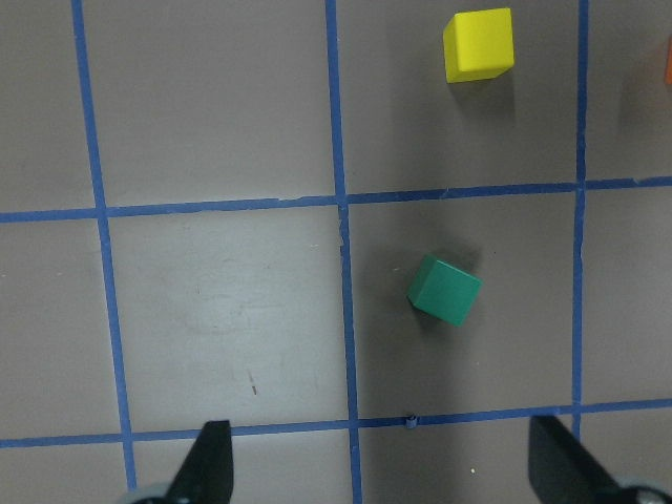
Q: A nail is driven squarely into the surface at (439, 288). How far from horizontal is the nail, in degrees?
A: 83 degrees
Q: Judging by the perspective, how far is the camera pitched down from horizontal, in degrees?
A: 82 degrees
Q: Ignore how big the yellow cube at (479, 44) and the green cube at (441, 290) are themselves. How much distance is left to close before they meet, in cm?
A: 16.3 centimetres
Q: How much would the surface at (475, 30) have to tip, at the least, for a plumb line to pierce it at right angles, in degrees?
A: 2 degrees
